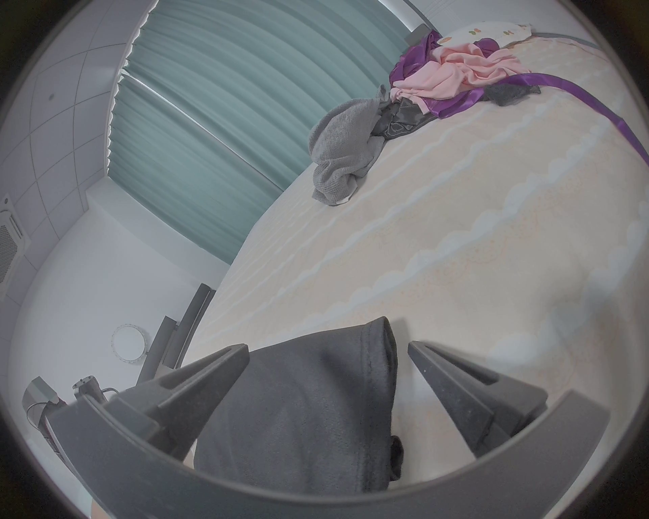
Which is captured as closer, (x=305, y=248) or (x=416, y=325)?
(x=416, y=325)

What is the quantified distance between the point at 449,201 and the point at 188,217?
2654mm

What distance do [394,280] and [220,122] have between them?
5.959 feet

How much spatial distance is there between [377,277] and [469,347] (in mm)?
84

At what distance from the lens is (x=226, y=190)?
1.64 metres

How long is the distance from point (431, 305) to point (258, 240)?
78.3 cm

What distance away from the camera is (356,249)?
7.15 inches

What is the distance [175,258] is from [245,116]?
79.15 inches

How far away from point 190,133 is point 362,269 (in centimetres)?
203.4

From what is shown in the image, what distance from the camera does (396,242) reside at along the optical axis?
14.5cm

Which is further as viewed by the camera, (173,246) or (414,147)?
(173,246)

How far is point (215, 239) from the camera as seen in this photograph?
219.1cm

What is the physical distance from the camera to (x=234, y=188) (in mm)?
1617

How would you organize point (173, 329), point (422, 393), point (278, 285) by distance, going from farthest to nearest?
point (173, 329) > point (278, 285) > point (422, 393)

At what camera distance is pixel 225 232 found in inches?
82.53

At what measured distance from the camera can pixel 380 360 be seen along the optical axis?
8.7cm

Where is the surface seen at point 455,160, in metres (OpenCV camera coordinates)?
(0.132, -0.100, 0.136)

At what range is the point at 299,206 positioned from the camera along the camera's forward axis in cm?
50.2

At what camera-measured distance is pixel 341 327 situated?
0.453ft

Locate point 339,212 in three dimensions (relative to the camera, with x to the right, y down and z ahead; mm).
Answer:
(24, -73, 265)

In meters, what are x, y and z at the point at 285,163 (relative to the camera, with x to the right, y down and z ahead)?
(-0.343, -0.855, 1.413)

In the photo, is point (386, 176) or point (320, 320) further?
point (386, 176)

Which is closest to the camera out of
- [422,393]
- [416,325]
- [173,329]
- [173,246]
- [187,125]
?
[422,393]
